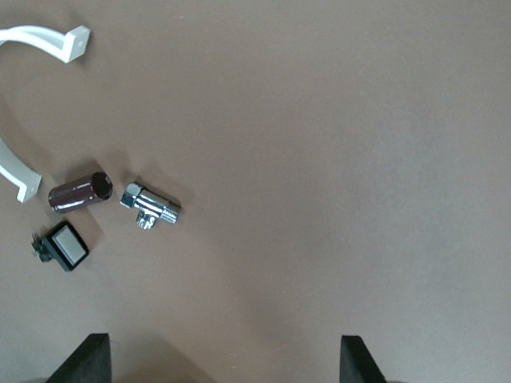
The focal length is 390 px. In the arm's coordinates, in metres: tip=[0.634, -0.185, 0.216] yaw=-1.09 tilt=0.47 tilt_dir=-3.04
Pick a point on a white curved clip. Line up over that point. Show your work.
White curved clip: at (66, 48)
Going straight down, the gripper lands at: (282, 155)
Error right in the picture ~ -0.176 m
Error up in the picture ~ 0.094 m
Picture right, in the arm's axes = (cos(yaw), sin(yaw)) = (cos(-1.09), sin(-1.09)) = (0.462, -0.887)
Picture up, in the arm's axes = (-sin(yaw), cos(yaw)) = (0.887, 0.462)
Move = error right * picture right + error up * picture up = -0.176 * (0.462, -0.887) + 0.094 * (0.887, 0.462) = (0.002, 0.200) m
Goal = tip + move = (0.634, -0.185) + (0.002, 0.200) = (0.636, 0.015) m
Length of the move = sqrt(0.002**2 + 0.200**2) = 0.200 m
Already lined up (within 0.02 m)? 0.200 >= 0.02, so no
